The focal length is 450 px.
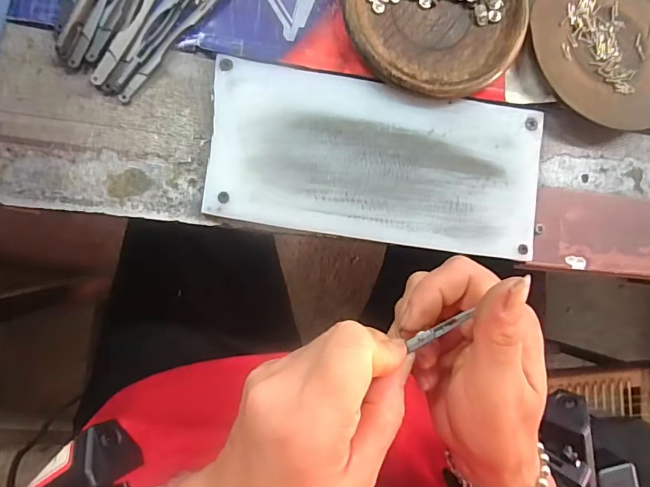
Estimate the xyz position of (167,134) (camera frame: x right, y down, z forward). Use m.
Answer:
(-0.090, -0.063, 0.257)

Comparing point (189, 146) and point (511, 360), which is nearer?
point (511, 360)

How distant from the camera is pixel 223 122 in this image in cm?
25.4

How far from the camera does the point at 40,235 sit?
0.843 meters

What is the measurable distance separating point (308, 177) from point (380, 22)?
10.5cm

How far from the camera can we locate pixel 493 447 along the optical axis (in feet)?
0.714

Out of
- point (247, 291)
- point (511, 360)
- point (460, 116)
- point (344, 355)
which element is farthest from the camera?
point (247, 291)

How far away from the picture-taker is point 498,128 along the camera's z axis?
0.903 ft

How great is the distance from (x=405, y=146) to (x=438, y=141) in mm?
21

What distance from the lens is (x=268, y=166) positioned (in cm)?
25.4

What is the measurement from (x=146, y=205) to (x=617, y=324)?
1.062 meters

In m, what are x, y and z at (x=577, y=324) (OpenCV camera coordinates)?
(0.546, 0.172, 0.985)

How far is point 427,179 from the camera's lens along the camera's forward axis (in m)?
0.268

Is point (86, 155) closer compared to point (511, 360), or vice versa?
point (511, 360)

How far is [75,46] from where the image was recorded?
0.801 ft

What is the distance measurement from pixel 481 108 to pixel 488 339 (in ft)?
0.483

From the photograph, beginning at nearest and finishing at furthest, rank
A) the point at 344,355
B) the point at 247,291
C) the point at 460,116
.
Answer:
1. the point at 344,355
2. the point at 460,116
3. the point at 247,291

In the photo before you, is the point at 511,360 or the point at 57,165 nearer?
the point at 511,360

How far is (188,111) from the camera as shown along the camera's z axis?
0.850 feet

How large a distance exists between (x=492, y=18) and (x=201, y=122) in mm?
189

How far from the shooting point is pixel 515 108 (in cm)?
27.7

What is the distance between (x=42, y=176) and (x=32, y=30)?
83mm

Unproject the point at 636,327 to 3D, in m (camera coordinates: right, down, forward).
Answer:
(0.682, 0.181, 0.997)
